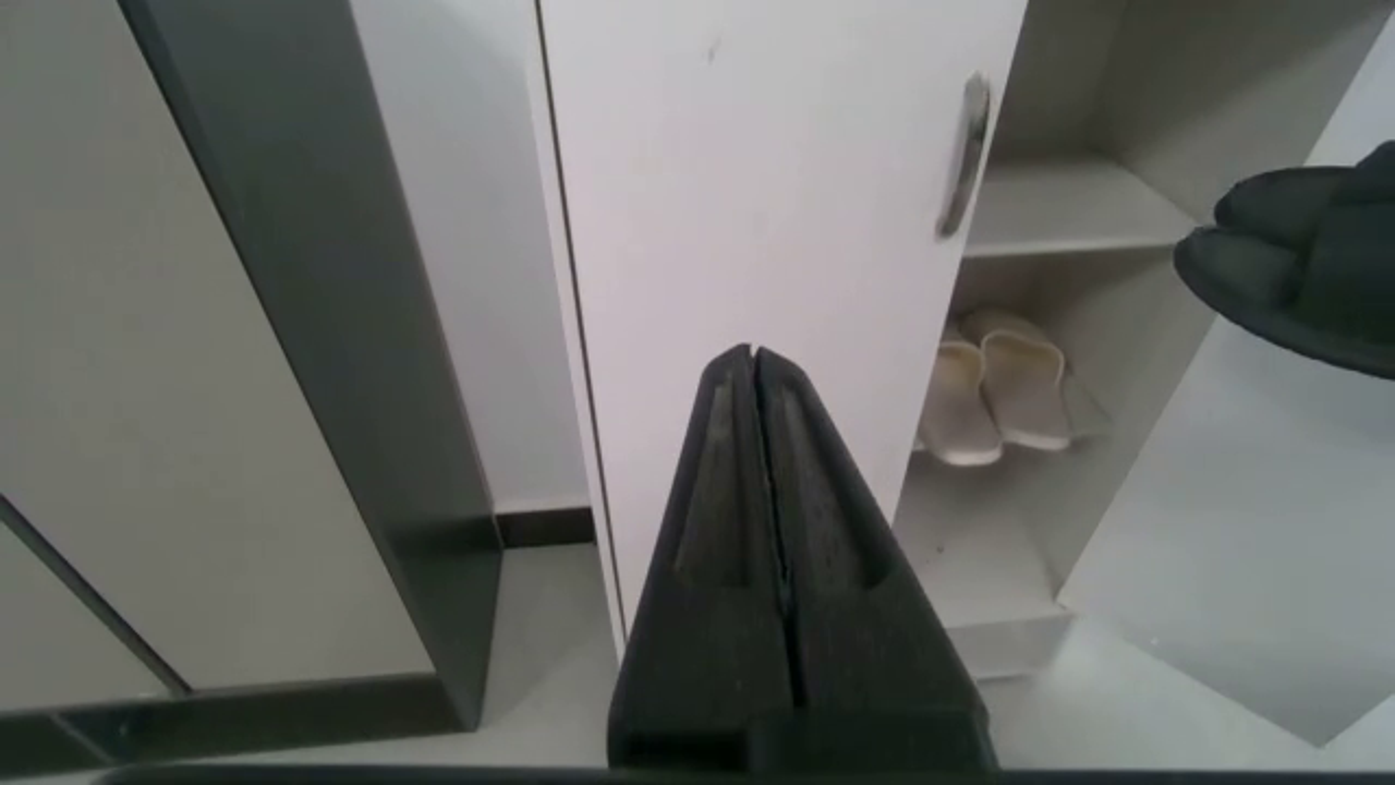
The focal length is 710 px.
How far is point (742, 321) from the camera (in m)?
0.439
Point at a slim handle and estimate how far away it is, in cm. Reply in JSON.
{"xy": [975, 88], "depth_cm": 35.7}
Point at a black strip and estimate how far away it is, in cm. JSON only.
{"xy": [177, 683], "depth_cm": 63.9}
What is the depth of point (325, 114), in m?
0.485
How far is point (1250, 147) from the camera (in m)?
0.467
